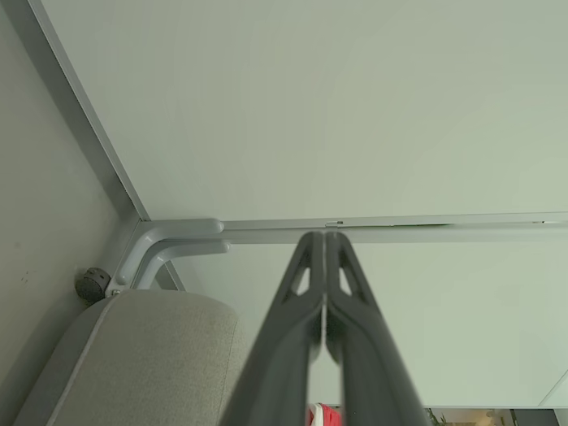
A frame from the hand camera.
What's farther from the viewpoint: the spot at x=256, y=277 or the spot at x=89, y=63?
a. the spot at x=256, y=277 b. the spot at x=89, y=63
a
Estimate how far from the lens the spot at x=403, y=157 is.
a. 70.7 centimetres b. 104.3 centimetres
a
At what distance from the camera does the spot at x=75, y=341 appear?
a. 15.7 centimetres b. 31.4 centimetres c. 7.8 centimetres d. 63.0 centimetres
d
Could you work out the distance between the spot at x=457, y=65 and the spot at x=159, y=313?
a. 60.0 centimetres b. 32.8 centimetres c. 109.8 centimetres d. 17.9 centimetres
a
